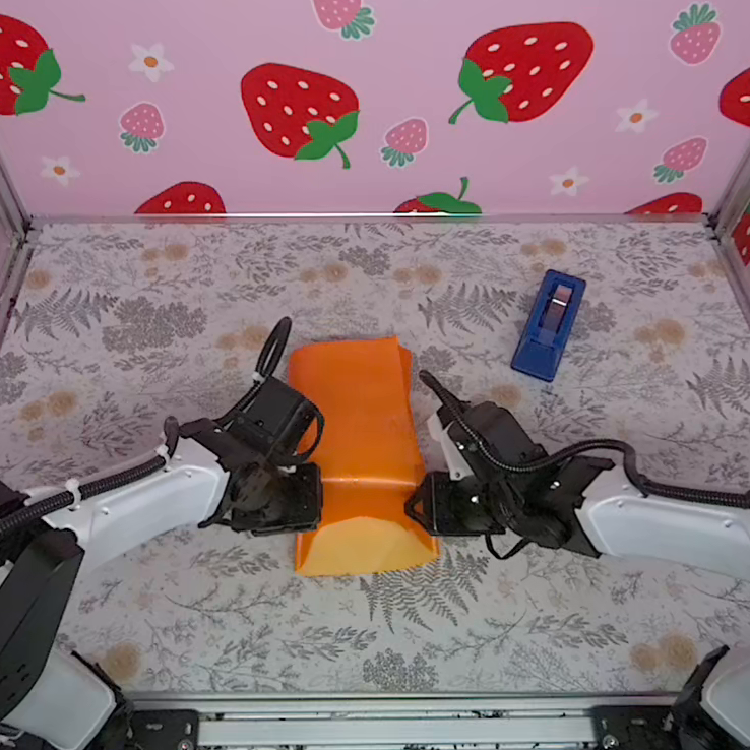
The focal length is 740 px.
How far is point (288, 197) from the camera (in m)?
1.241
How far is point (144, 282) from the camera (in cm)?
116.4
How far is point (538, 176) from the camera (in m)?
1.216
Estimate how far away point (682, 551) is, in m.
0.563
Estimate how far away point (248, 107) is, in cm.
111.7
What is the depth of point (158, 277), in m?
1.167
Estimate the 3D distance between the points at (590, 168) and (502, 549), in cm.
64.1
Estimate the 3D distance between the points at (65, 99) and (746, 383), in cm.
105.9
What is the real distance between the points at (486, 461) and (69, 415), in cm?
59.0
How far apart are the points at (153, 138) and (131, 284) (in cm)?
23.0
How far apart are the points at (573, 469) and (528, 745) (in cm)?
32.5
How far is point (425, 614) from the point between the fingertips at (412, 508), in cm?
11.7
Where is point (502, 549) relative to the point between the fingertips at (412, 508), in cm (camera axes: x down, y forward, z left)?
4.8, -0.2, -10.8
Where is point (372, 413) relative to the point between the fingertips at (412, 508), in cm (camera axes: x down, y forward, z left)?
-11.0, 2.8, 4.6
